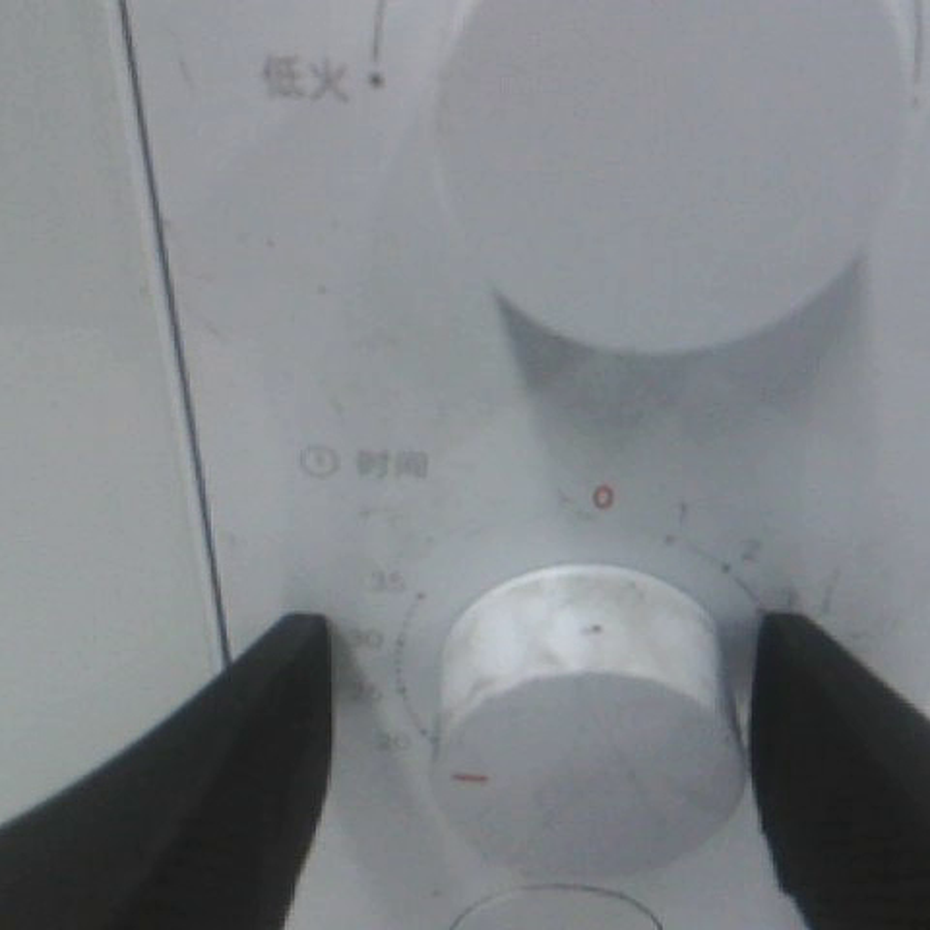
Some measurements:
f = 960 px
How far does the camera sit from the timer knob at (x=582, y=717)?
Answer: 4.2 inches
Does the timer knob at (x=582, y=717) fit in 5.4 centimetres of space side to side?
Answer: yes
